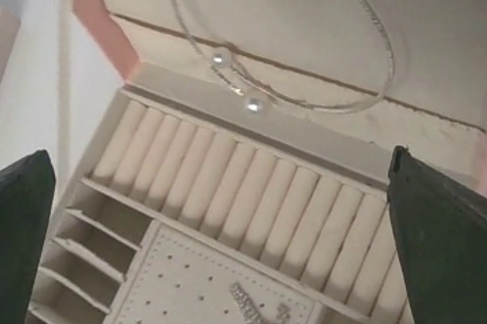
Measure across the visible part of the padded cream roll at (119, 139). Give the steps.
Physical size: about 5.6 cm
Opposite edges: (99, 182), (138, 103)
Size in pixels = sqrt((138 - 99)^2 + (182 - 103)^2) = 88 px
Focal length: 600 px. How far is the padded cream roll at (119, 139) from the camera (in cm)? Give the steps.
Depth = focal length * physical size / size in pixels = 600 * 5.6 / 88 = 38.2 cm
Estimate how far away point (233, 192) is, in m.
0.348
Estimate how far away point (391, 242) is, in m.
0.309
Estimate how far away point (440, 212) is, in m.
0.115
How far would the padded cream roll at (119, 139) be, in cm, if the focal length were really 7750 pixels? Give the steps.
Depth = focal length * physical size / size in pixels = 7750 * 5.6 / 88 = 493.2 cm
